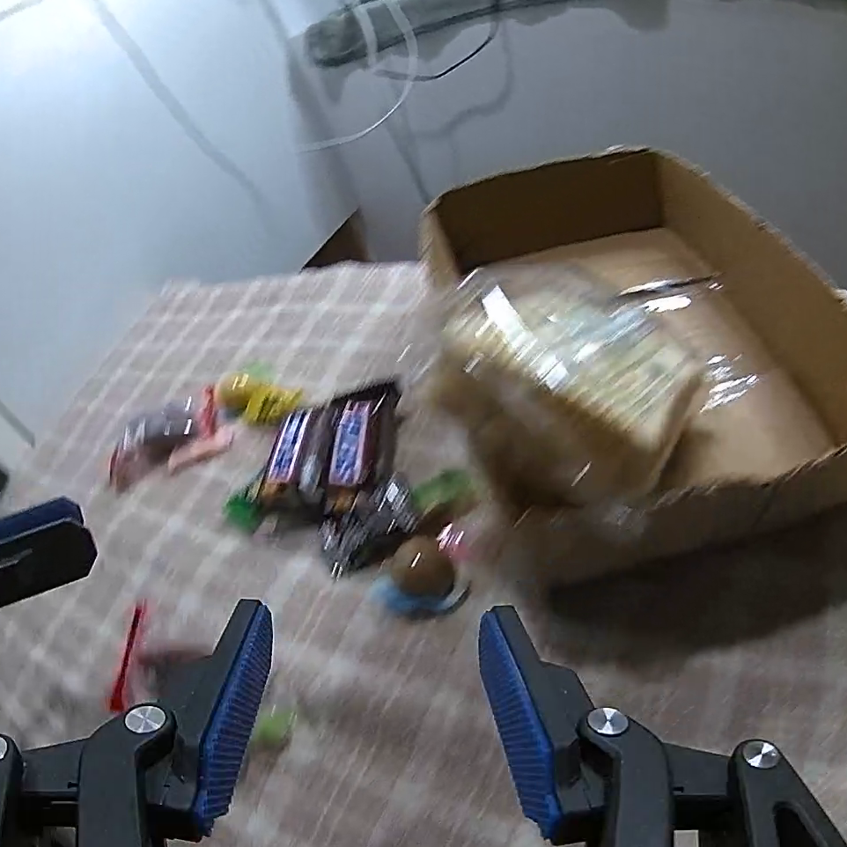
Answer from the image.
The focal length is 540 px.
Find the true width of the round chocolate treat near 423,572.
About 22 millimetres.
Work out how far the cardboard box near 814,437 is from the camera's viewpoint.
About 177 millimetres.
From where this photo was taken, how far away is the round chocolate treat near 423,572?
About 206 millimetres.
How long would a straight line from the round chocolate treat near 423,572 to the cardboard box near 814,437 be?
About 183 millimetres.
